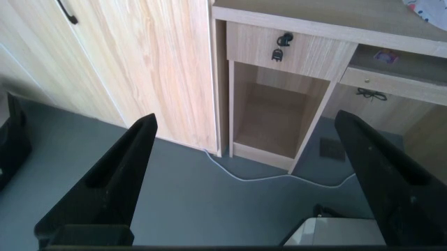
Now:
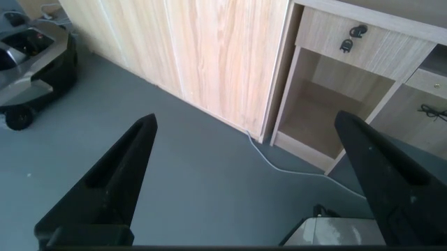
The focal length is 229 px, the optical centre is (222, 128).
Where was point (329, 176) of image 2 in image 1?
[293, 174]
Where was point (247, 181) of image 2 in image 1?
[213, 201]
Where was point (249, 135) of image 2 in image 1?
[206, 151]
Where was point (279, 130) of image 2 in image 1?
[234, 141]
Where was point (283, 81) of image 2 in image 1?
[226, 94]
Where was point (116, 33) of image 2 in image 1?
[31, 71]
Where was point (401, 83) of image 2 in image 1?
[336, 82]
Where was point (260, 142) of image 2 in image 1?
[219, 156]
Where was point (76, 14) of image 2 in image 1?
out of view
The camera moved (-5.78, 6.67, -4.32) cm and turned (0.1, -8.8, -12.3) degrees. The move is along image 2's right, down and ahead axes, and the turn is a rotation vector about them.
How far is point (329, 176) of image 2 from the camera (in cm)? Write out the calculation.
Same point in image 1: (293, 174)
Lens distortion: small
Without the rotation = (293, 174) rotated by (-0.1, 8.8, 12.3) degrees = (321, 196)
Shift in y = 196 - 176 = 20 px
Pixels from centre = 196 - 128 = 68 px
Depth = (focal length * move down - pixels from centre * move ahead) / shift = (229 * 6.67 - 68 * (-4.32)) / 20 = (1527.43 - (-293.76)) / 20 = 1821.19 / 20 = 91.1 cm
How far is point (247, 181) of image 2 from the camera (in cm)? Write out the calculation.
Same point in image 1: (213, 201)
Lens distortion: small
Without the rotation = (213, 201) rotated by (-0.1, 8.8, 12.3) degrees = (233, 202)
Shift in y = 202 - 181 = 21 px
Pixels from centre = 202 - 128 = 74 px
Depth = (focal length * move down - pixels from centre * move ahead) / shift = (229 * 6.67 - 74 * (-4.32)) / 21 = (1527.43 - (-319.68)) / 21 = 1847.11 / 21 = 88.0 cm
